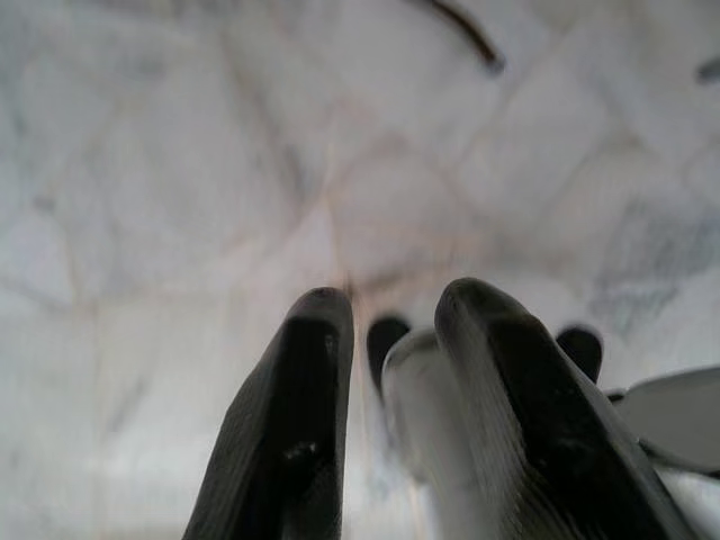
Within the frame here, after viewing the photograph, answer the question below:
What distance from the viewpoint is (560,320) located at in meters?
0.67

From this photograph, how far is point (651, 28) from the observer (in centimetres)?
83.0

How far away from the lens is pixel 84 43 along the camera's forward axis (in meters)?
0.77

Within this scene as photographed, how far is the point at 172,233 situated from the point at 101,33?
397 mm

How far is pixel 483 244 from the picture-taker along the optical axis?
26.64 inches

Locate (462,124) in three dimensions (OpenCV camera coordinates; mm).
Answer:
(148, -223, 696)

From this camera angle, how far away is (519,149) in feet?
2.29

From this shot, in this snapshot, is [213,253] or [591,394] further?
[213,253]

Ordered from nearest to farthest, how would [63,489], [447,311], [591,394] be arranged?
1. [591,394]
2. [447,311]
3. [63,489]

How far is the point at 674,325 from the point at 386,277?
0.43 meters

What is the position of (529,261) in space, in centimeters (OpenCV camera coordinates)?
(24.1, -1.3, 67.5)

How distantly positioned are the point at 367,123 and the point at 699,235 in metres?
0.53

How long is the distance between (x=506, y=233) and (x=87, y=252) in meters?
0.62

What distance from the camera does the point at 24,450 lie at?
0.64 metres

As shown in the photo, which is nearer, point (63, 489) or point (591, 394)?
point (591, 394)

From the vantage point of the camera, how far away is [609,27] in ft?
2.65

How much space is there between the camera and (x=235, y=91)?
0.69 metres

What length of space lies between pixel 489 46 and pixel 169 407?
70.3 centimetres

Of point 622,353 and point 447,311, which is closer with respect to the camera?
point 447,311

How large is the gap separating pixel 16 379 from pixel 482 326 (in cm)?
78.5

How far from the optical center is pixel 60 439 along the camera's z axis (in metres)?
0.64

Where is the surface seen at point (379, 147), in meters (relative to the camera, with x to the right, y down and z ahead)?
(0.020, -0.185, 0.687)

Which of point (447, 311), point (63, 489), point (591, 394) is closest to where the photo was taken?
point (591, 394)
